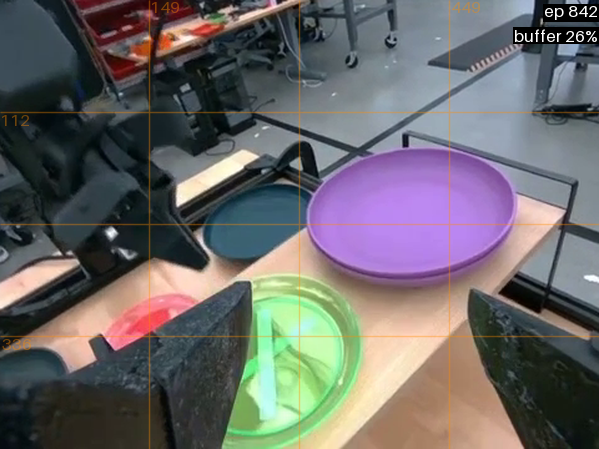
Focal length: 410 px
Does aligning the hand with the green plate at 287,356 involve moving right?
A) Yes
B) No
B) No
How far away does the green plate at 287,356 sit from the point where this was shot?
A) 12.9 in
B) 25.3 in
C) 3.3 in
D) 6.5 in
A) 12.9 in
